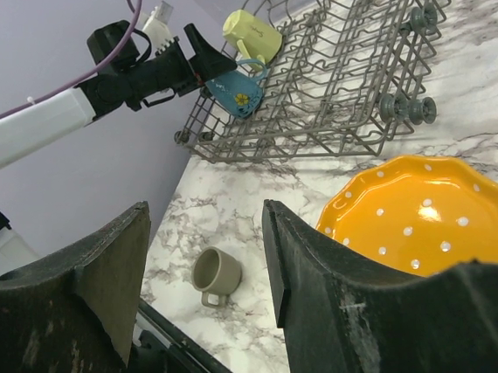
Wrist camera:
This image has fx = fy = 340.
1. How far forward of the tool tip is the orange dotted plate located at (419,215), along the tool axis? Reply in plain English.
8.6 centimeters.
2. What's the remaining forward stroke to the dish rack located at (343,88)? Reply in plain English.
Around 35.0 centimeters to go.
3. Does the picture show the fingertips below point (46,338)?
No.
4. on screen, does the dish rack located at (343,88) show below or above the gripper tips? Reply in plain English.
The dish rack located at (343,88) appears above the gripper tips in the 2D image.
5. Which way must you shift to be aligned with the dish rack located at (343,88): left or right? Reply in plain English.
My answer: right.
